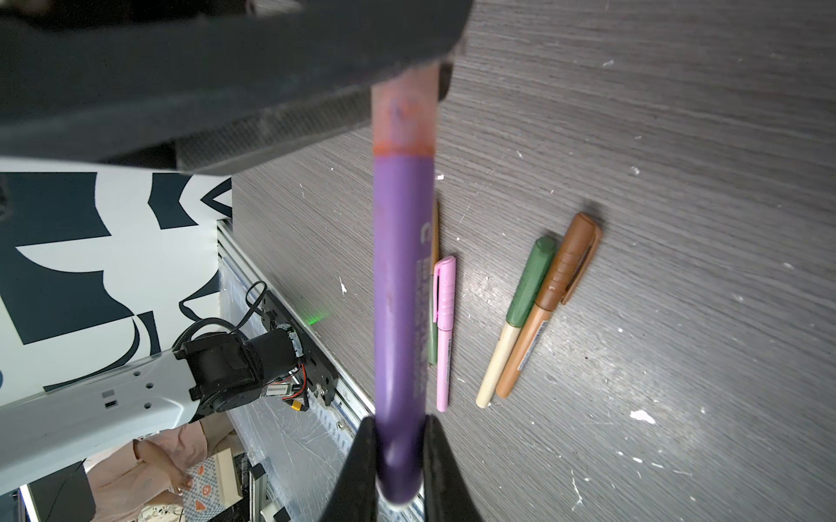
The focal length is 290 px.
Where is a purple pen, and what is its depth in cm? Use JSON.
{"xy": [405, 136], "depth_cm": 6.2}
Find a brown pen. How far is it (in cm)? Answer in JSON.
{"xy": [581, 238], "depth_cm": 16.5}
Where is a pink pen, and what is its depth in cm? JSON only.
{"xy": [445, 267], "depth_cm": 22.8}
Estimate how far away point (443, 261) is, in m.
0.229
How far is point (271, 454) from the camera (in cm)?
65.1
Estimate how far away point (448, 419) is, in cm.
28.1
